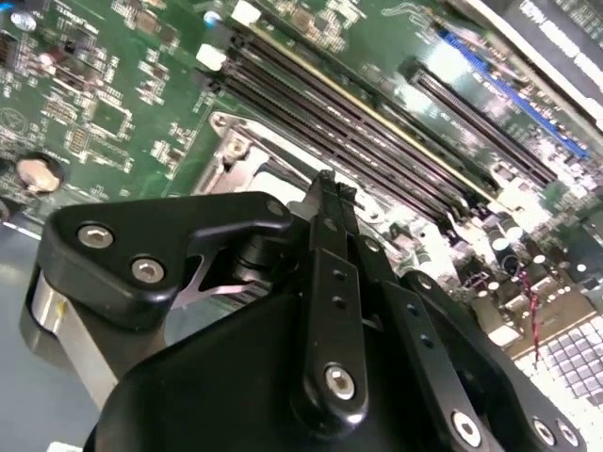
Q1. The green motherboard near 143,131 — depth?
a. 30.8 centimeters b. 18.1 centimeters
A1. b

